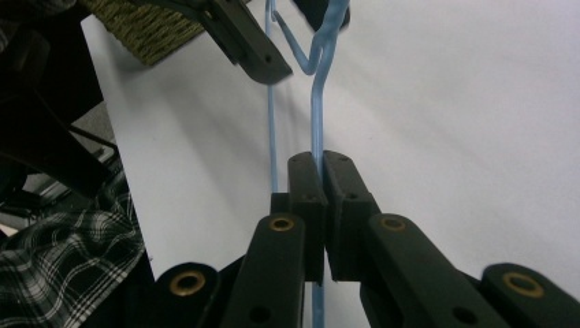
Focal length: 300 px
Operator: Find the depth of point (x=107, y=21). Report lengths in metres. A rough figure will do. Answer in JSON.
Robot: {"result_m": 0.29}
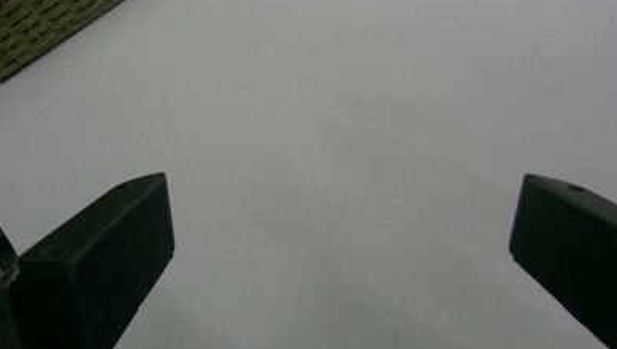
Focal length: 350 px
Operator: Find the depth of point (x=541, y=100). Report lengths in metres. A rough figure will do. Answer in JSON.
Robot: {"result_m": 0.21}
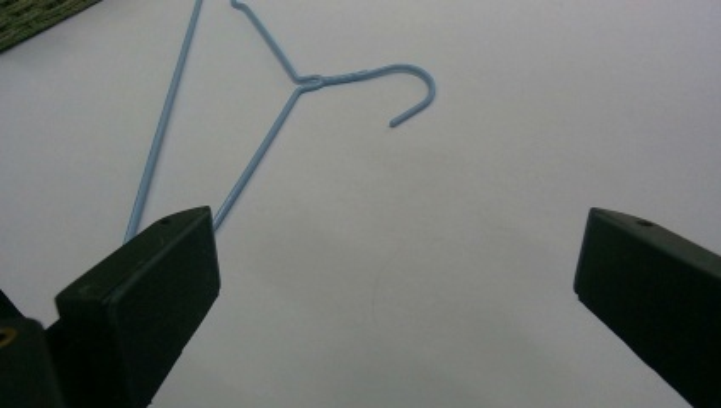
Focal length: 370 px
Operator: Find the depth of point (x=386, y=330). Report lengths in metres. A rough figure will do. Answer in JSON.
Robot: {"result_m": 0.18}
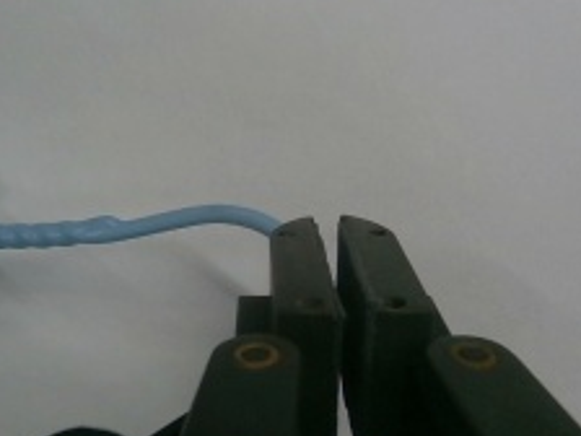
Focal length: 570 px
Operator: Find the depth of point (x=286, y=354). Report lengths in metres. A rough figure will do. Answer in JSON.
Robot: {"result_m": 0.07}
